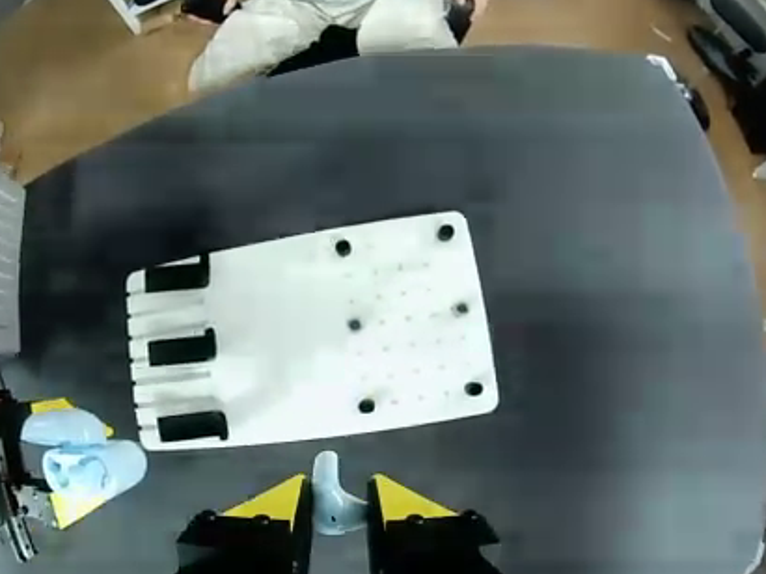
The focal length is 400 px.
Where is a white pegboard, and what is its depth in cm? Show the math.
Location: (327, 334)
Opposite edges: (292, 237), (322, 436)
Apparent span = sqrt((322 - 292)**2 + (436 - 237)**2) = 201 px
True span ~ 15.8 cm
Distance = focal length * true span / apparent span = 400 * 15.8 / 201 = 31.4 cm
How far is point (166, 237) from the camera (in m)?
0.33
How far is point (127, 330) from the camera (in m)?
0.32
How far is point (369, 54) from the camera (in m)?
0.33
